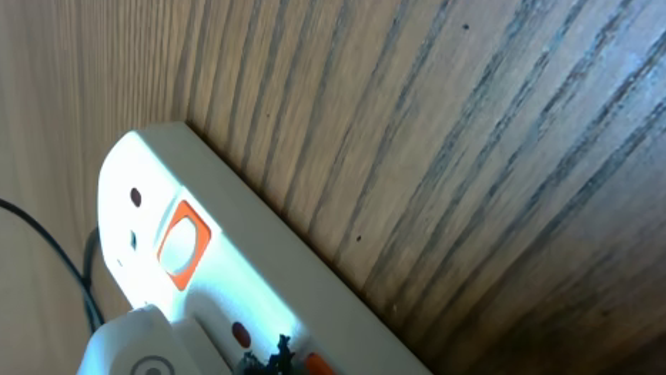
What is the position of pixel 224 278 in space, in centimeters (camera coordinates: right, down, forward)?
(-2.7, 2.3, 11.1)

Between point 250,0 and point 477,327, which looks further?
point 250,0

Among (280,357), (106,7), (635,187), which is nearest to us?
(635,187)

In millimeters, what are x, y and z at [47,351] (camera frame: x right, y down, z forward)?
(-345, 198, 513)

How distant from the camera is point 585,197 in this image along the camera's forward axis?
0.240ft

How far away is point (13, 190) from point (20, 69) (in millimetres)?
175

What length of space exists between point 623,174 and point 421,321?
0.05 m

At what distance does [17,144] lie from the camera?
338 millimetres

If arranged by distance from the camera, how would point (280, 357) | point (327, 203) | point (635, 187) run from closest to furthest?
point (635, 187)
point (280, 357)
point (327, 203)

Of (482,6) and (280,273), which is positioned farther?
(280,273)

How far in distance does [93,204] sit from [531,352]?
23.1 centimetres

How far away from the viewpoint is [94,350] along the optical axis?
96 mm

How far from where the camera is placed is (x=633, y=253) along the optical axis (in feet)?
0.23

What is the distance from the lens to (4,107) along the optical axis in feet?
1.11

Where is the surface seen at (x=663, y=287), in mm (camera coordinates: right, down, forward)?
(46, 14, 69)

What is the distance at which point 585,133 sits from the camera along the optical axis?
0.07 m

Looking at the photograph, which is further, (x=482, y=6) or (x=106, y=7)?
(x=106, y=7)

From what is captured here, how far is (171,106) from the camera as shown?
0.15m

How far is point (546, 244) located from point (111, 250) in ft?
0.46

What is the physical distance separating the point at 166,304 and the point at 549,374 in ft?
0.33

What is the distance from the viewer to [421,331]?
0.10 metres

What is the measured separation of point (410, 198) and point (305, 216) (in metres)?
0.03

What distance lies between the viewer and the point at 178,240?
0.12 meters
